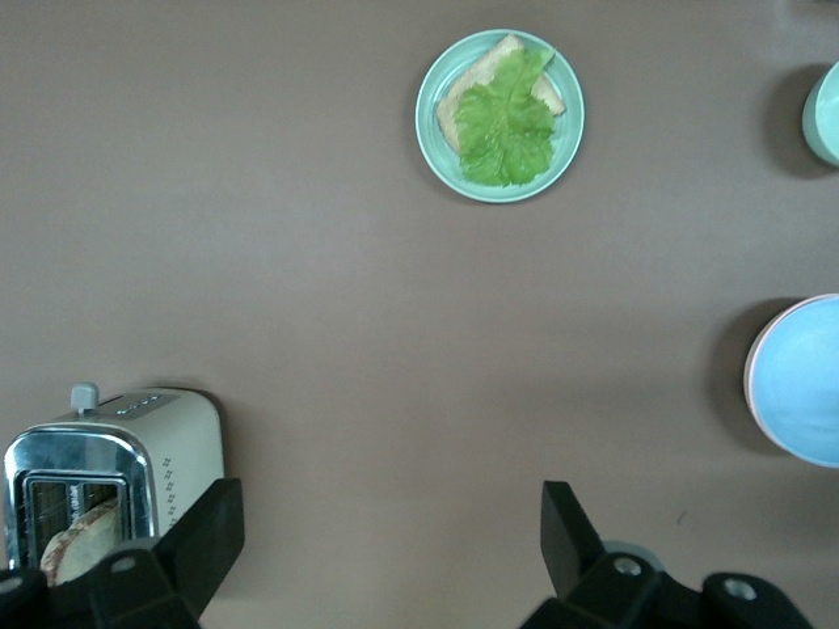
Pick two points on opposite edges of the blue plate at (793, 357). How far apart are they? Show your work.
True size ≈ 17.4 cm
Opposite edges: (791, 307), (791, 452)
Apparent size = 452 − 307 = 145 px
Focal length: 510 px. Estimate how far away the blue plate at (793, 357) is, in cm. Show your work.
Depth = focal length × true size ÷ apparent size = 510 × 17.4 ÷ 145 = 61.2 cm
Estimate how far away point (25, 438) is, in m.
0.488
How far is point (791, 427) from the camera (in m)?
0.612
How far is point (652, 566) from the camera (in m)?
0.104
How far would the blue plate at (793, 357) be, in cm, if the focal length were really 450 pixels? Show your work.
Depth = focal length × true size ÷ apparent size = 450 × 17.4 ÷ 145 = 54.0 cm
